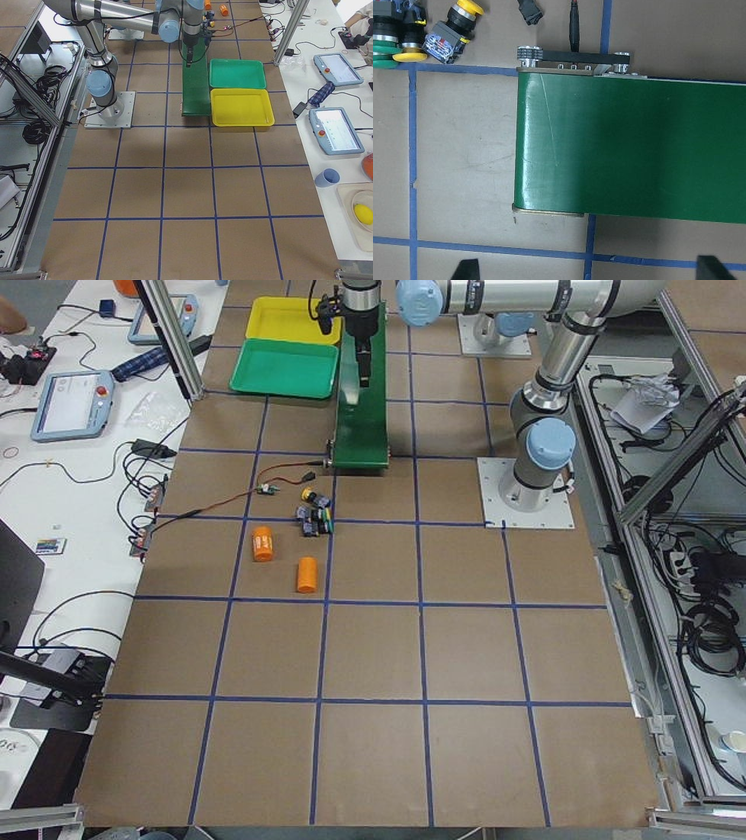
Sideways move to line up with the buttons @ column 392, row 29, please. (in cm) Use signs: + is left.
19.8
Report the depth value at the buttons @ column 392, row 29. (in cm)
39.3
wrist cam: the buttons @ column 392, row 29 above or below the jaws' center line, how far
(in cm) Use signs: + is up.
15.0
